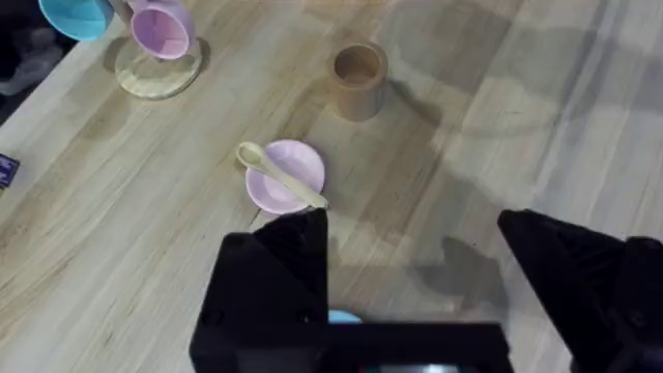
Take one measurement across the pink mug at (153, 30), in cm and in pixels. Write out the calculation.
Real span ≈ 5.9 cm
Edge pixels: (131, 30), (193, 30)
Apparent span = 193 − 131 = 62 px
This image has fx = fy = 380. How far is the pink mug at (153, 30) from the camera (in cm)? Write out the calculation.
Distance from the camera = focal length × real span ÷ apparent span = 380 × 5.9 ÷ 62 = 36.2 cm
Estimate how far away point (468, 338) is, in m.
0.09
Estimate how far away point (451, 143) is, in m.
0.39
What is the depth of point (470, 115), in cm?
39.8
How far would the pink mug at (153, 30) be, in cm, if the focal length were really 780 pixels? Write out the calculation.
Distance from the camera = focal length × real span ÷ apparent span = 780 × 5.9 ÷ 62 = 74.2 cm
